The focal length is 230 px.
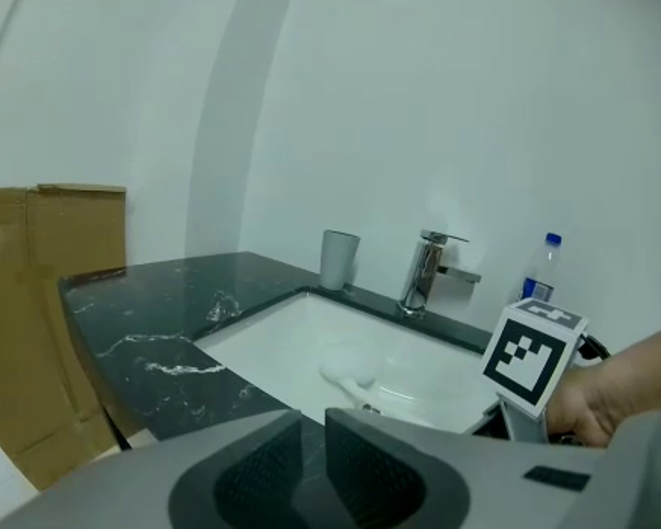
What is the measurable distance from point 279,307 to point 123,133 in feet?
2.552

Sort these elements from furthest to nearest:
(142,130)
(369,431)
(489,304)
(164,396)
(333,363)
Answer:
(142,130), (489,304), (333,363), (164,396), (369,431)

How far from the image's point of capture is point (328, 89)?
551 mm

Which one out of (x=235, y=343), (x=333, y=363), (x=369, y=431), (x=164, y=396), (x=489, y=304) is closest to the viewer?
(x=369, y=431)

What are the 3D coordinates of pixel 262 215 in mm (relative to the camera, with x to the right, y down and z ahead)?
(-199, -149, 660)

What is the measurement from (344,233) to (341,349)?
27.9 cm

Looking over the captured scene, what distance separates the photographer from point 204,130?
512 mm

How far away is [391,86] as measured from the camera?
49.7 centimetres

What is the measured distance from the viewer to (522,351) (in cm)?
14.6

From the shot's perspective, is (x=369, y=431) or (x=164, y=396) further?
(x=164, y=396)

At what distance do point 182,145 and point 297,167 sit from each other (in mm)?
312

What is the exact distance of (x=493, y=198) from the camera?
0.449 metres

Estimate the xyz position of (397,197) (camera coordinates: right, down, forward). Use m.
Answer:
(0.155, -0.158, 0.525)

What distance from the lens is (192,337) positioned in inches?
9.34

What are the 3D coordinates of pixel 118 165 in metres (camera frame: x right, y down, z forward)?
(-0.674, -0.347, 0.553)

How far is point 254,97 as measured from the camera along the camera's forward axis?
60.4 cm

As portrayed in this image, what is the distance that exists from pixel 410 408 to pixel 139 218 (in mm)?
916

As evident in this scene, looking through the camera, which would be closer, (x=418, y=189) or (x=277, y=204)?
(x=418, y=189)

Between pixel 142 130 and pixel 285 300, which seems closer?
pixel 285 300

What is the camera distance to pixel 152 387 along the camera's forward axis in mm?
144

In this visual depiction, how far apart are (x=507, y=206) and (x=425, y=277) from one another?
248 millimetres

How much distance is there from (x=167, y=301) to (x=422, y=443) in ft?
1.200

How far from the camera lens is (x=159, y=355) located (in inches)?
7.31
